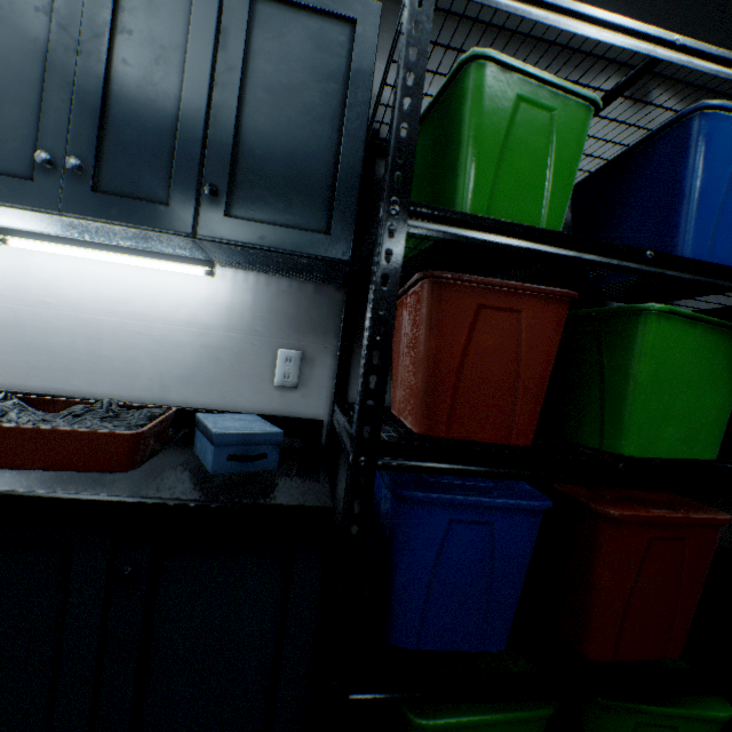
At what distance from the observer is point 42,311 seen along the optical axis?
3.76 feet

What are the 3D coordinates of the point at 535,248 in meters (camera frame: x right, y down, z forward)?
(0.35, -0.24, 0.76)

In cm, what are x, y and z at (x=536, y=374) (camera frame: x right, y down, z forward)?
(39, 2, 84)

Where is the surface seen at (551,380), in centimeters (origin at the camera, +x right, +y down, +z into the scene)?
(55, 4, 109)

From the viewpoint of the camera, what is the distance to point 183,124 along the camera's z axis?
0.90m

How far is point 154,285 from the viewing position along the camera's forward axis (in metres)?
1.20

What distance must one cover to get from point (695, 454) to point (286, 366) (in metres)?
1.22

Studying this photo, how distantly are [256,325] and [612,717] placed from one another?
1434 millimetres

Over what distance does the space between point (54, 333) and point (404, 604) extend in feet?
4.21

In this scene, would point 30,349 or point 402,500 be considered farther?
point 30,349

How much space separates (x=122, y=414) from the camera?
1003mm

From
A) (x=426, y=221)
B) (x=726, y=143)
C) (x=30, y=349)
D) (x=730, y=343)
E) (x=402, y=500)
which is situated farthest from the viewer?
(x=30, y=349)

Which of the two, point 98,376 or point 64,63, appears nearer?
point 64,63

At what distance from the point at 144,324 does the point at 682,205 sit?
153cm

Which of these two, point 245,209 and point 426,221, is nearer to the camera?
point 426,221

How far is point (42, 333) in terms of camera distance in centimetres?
115

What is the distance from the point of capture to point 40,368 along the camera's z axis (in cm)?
115

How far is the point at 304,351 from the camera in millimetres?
1282

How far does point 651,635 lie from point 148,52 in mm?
1857

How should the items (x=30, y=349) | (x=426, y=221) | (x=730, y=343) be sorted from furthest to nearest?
1. (x=30, y=349)
2. (x=730, y=343)
3. (x=426, y=221)

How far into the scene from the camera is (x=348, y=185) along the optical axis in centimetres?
97

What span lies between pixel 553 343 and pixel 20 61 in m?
1.40

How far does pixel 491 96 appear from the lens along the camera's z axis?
795 millimetres
